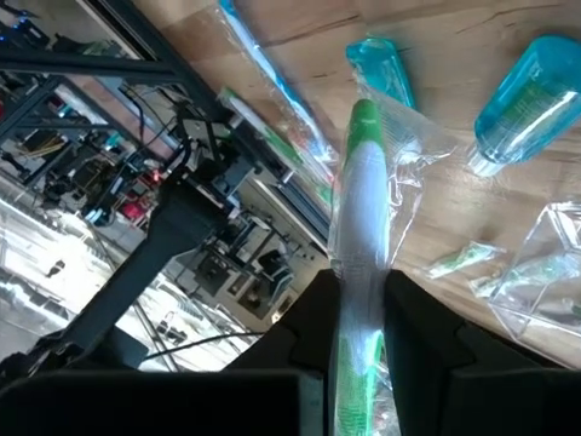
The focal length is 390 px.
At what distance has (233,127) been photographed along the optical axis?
1.627 ft

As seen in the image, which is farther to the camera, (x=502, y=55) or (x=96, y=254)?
(x=96, y=254)

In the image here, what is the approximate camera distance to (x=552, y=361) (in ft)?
1.521

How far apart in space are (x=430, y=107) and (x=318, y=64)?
8.9 centimetres

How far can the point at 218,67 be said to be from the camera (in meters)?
0.404

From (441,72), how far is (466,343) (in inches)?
7.36

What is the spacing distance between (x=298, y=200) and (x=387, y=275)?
514mm

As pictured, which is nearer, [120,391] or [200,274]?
[120,391]

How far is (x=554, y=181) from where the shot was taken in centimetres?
22.0

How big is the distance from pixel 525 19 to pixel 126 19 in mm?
397

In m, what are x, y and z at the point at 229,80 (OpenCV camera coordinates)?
(-0.062, -0.141, 0.412)

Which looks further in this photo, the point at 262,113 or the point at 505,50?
the point at 262,113

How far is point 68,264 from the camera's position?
4.376m

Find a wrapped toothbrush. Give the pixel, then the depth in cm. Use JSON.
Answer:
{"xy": [363, 230], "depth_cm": 9.1}

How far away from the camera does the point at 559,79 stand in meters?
0.143

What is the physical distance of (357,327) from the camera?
89 millimetres

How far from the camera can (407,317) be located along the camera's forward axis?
7.5 cm

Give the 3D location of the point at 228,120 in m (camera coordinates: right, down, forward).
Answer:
(-0.075, -0.119, 0.491)
